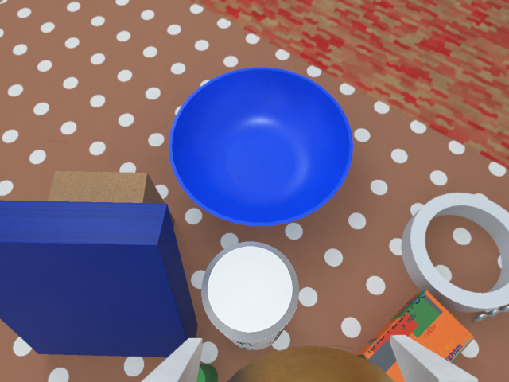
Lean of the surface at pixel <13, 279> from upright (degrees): 19
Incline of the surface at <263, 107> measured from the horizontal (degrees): 41
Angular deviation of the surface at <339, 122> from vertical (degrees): 24
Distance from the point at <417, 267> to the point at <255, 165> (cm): 17.2
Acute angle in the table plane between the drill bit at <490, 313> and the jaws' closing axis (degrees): 15
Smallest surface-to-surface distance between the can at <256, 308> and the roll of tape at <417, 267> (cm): 11.4
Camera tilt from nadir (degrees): 24
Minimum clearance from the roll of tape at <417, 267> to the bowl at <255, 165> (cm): 7.1
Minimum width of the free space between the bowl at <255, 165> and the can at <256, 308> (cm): 3.8
